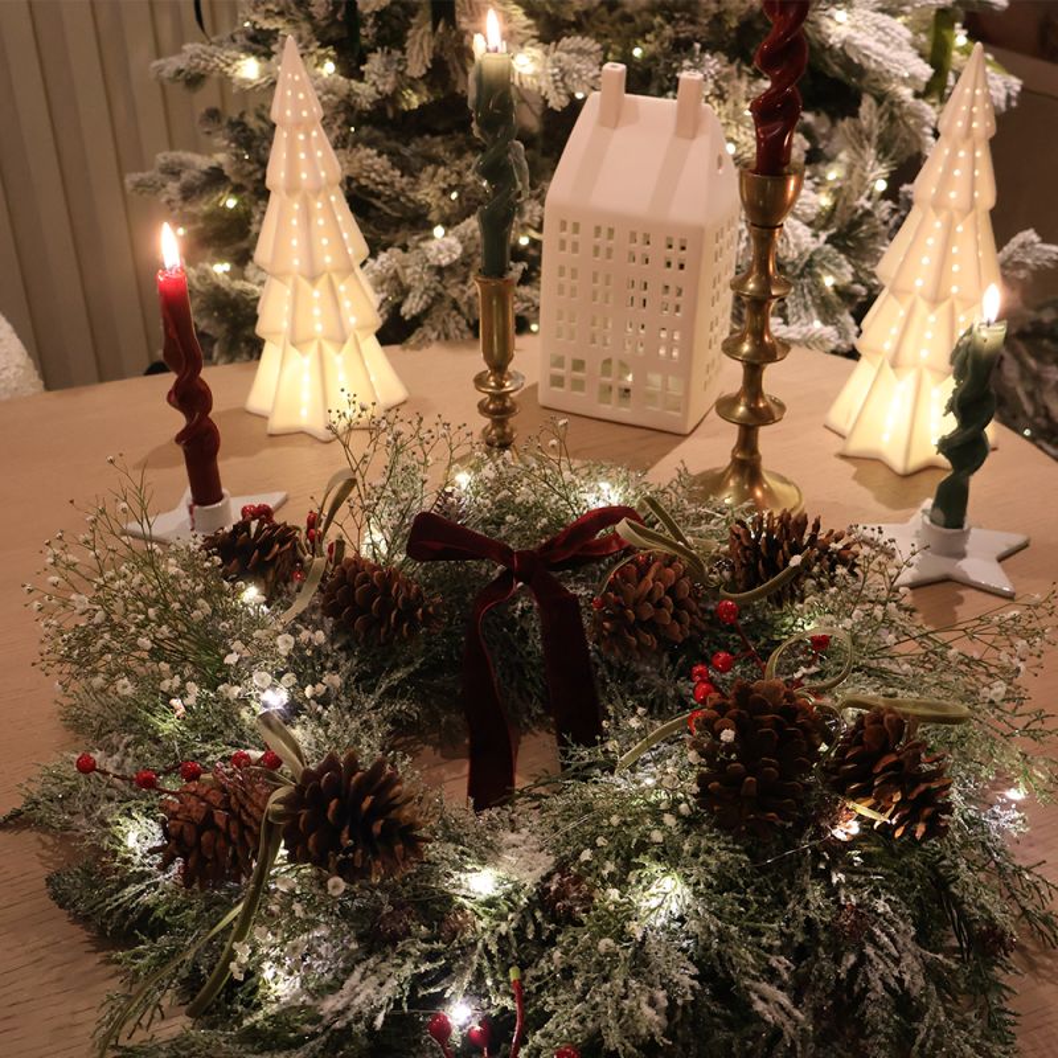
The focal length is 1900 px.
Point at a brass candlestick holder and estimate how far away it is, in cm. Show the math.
Location: (755, 352)
Endpoints: (745, 503), (769, 177)
Span in the image = sqrt((769 - 745)^2 + (503 - 177)^2) = 327 px
Physical span: about 21.1 cm
Depth = focal length * physical span / span in the image = 1900 * 21.1 / 327 = 122.6 cm
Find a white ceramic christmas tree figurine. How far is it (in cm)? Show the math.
Location: (926, 294)
Endpoints: (882, 460), (981, 48)
Span in the image = sqrt((981 - 882)^2 + (460 - 48)^2) = 424 px
Physical span: about 29.3 cm
Depth = focal length * physical span / span in the image = 1900 * 29.3 / 424 = 131.3 cm
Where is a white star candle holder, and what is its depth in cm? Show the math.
Location: (200, 517)
Endpoints: (128, 534), (286, 495)
Span in the image = sqrt((286 - 128)^2 + (534 - 495)^2) = 163 px
Physical span: about 10.9 cm
Depth = focal length * physical span / span in the image = 1900 * 10.9 / 163 = 127.1 cm
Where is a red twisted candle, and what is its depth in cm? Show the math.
Location: (187, 378)
Endpoints: (163, 225), (208, 505)
Span in the image = sqrt((208 - 163)^2 + (505 - 225)^2) = 284 px
Physical span: about 18.1 cm
Depth = focal length * physical span / span in the image = 1900 * 18.1 / 284 = 121.1 cm
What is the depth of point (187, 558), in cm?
113.7
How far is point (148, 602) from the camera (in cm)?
111.0
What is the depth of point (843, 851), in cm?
98.0
